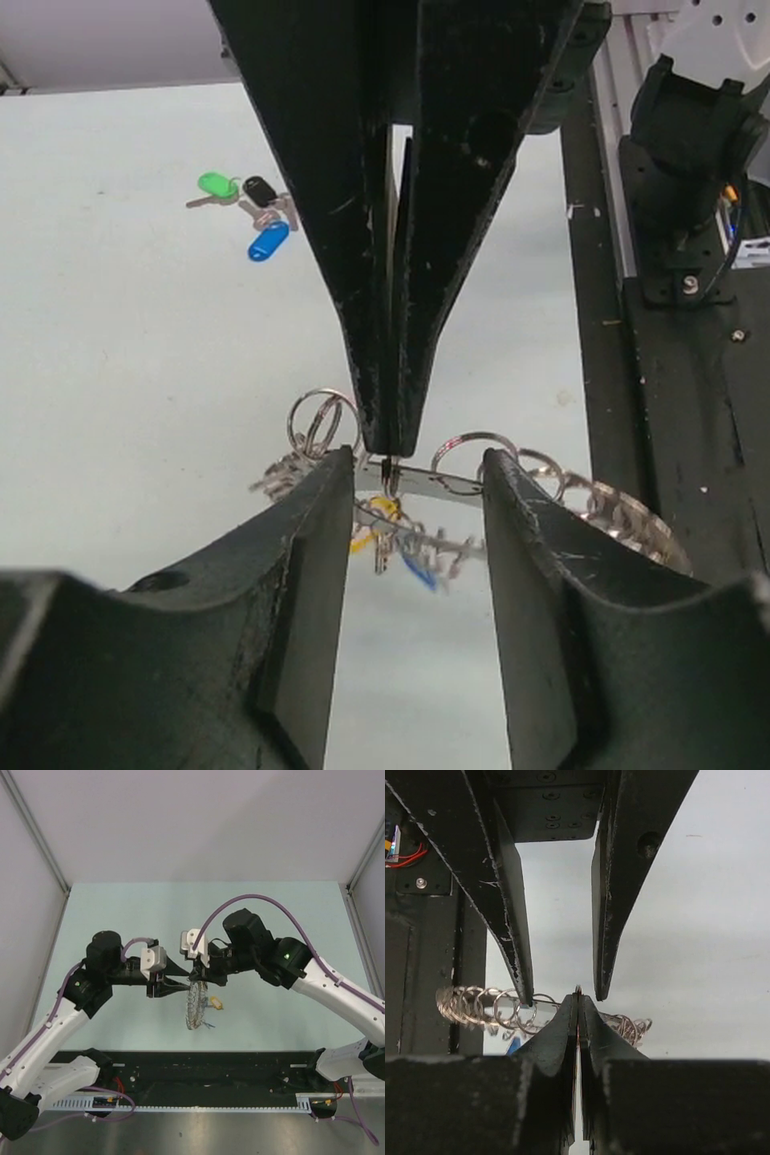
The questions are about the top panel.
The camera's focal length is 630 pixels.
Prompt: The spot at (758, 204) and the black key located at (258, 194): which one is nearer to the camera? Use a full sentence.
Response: Of the spot at (758, 204) and the black key located at (258, 194), the shallower in depth is the spot at (758, 204).

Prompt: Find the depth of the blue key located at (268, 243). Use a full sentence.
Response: From where the picture was taken, the blue key located at (268, 243) is about 58.3 centimetres away.

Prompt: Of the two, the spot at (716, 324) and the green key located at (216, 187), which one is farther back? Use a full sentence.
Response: Of the spot at (716, 324) and the green key located at (216, 187), the one sitting further away is the green key located at (216, 187).

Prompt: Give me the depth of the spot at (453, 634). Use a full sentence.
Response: The distance from the camera to the spot at (453, 634) is 38.8 centimetres.

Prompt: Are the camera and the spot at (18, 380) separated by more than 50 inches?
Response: No.

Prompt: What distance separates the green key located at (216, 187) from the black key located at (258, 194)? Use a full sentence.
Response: The black key located at (258, 194) lies at a distance from the green key located at (216, 187) of about 5.0 centimetres.

